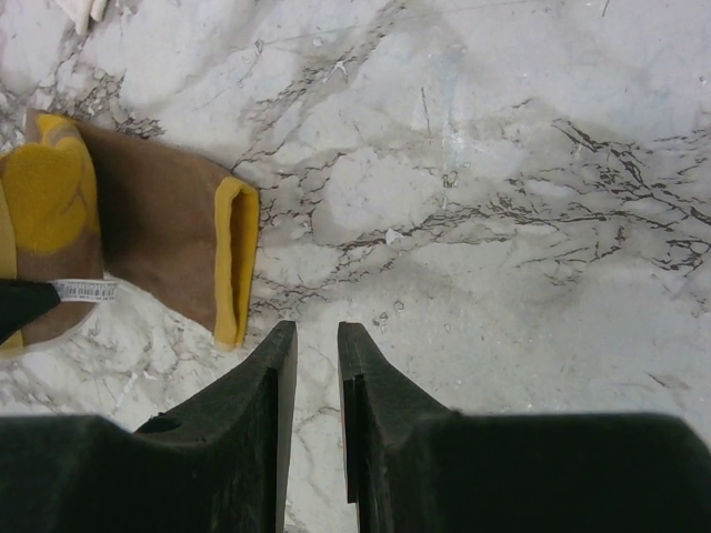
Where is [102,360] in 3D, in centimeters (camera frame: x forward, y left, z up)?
(44.8, 24.1, -8.9)

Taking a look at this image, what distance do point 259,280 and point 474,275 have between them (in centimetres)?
14.3

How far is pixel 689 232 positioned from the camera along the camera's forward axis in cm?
18.4

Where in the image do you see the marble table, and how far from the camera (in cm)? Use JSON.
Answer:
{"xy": [533, 167], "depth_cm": 20.8}

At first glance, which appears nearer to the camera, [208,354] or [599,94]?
[599,94]

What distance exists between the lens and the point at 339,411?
0.298 meters

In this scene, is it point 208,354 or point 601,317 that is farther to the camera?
point 208,354

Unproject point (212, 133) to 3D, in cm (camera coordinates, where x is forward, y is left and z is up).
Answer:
(30.7, 9.2, 8.5)

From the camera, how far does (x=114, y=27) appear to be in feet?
1.106

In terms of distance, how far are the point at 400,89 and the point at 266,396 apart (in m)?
0.185

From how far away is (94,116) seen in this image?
37.2 cm

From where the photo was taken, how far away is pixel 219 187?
0.288m

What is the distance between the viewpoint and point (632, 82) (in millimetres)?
183

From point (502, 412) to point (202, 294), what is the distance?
203 millimetres

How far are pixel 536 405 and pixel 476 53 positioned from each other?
6.41 inches

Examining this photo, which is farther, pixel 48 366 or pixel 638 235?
pixel 48 366

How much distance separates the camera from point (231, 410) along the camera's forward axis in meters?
0.078

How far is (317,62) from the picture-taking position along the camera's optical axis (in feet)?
0.836
